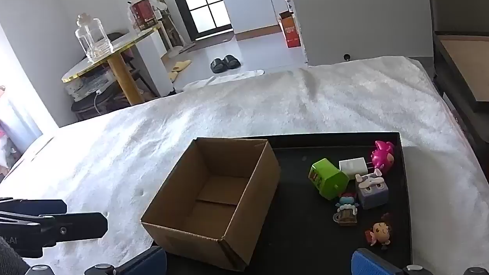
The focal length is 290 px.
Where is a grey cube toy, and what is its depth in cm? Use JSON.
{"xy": [371, 189], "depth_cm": 39.1}
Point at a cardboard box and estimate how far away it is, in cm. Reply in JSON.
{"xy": [207, 214], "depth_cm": 47.9}
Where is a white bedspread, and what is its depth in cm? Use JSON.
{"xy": [108, 164], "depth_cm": 74.0}
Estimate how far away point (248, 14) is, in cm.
247.0
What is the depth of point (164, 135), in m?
0.760
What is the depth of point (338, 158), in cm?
49.8
